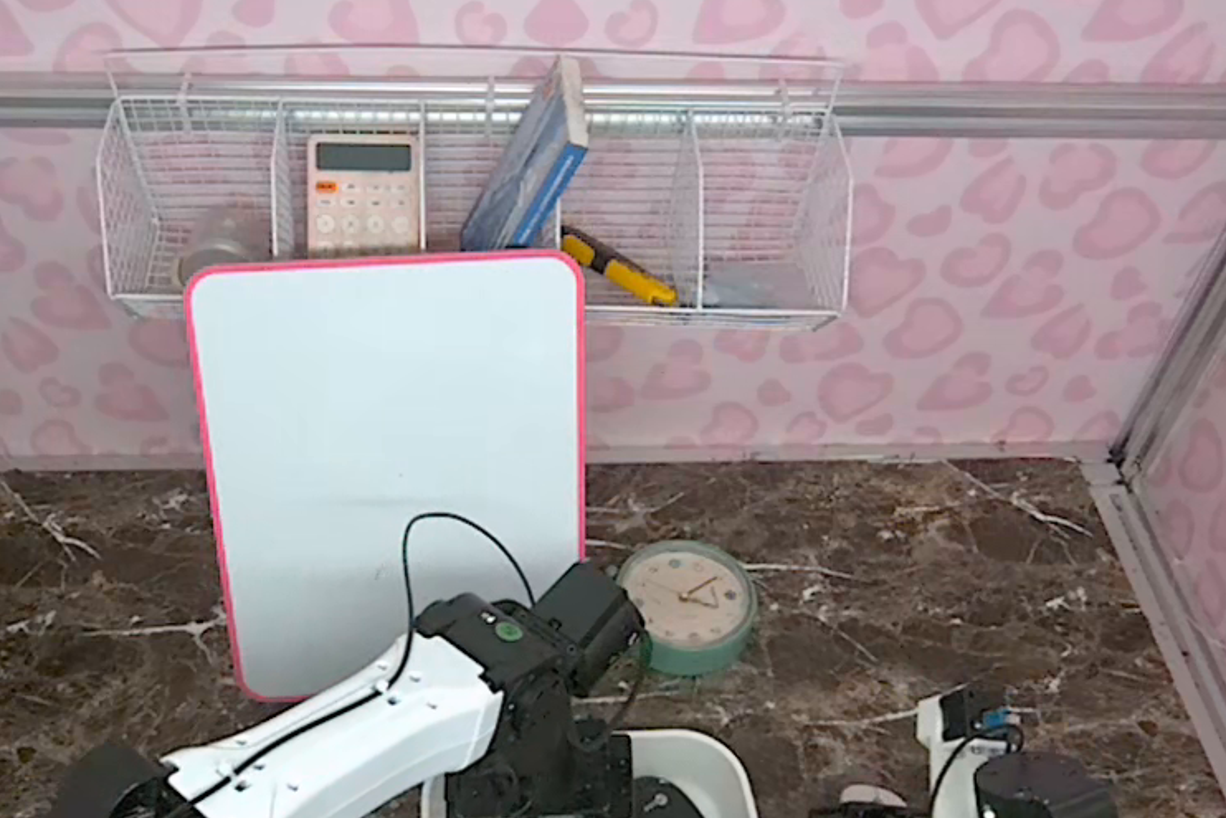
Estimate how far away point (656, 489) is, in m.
1.212
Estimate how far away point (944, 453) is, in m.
1.254
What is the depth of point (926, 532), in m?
1.171
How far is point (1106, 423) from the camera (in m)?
1.255
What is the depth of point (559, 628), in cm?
72.6
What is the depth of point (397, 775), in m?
0.597
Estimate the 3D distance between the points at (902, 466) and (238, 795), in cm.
89.9
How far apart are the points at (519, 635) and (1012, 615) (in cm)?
63.7
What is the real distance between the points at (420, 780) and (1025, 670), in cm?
67.7
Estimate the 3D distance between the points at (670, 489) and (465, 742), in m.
0.635
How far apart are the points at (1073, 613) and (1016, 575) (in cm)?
5.9
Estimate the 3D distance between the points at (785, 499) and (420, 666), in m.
0.670
